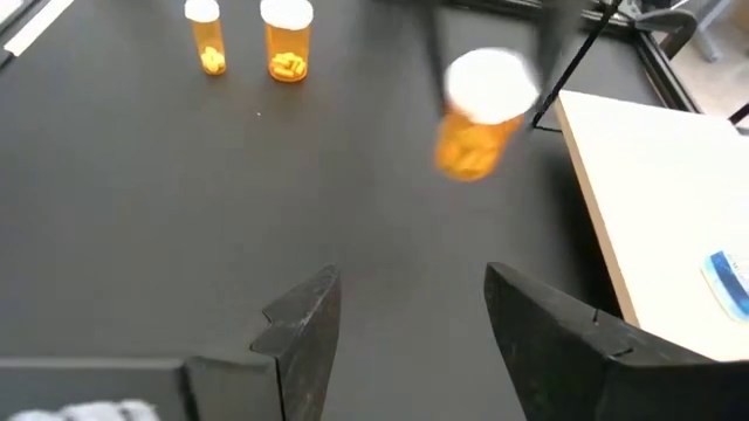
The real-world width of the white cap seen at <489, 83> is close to 43 millimeters.
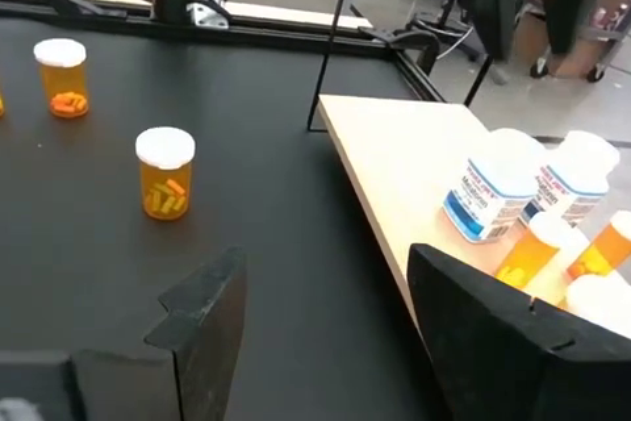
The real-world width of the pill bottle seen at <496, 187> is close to 52 millimeters.
